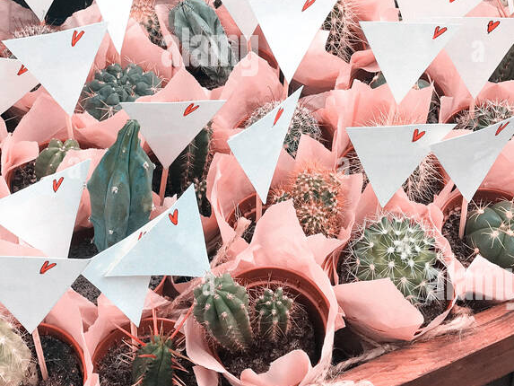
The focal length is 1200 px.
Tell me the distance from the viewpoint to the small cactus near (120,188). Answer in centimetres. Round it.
55 centimetres.
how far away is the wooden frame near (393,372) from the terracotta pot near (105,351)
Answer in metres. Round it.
0.13 metres.
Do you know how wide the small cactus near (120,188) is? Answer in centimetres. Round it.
3 centimetres.
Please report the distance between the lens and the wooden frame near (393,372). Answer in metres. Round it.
0.55 metres.
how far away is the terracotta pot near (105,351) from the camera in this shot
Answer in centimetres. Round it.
56 centimetres.
